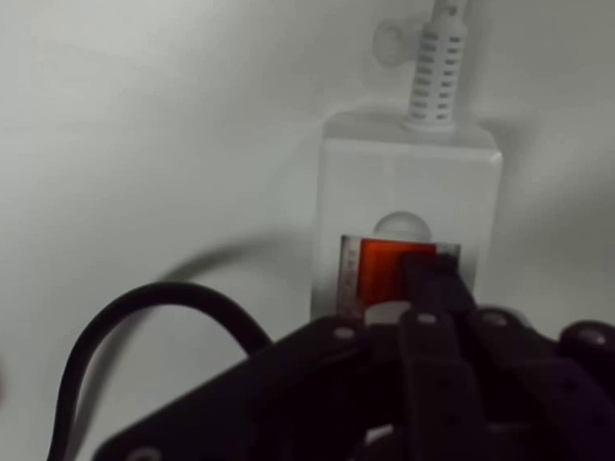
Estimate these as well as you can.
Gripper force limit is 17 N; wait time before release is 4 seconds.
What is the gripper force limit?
17 N
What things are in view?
White box with orange-red part, white cord, black cable, dark gripper
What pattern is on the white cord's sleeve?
Rows of short slots
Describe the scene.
A dark gripper reaches over a white box with an orange-red part on a pale surface. A white cord comes out of the top of the box, and a black cable curves in at the lower left.
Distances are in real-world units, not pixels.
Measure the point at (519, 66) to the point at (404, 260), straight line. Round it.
approximately 3 inches
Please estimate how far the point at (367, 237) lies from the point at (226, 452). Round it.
approximately 3 inches
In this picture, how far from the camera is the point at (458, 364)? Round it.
approximately 4 inches
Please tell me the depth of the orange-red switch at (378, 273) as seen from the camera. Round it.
approximately 6 inches
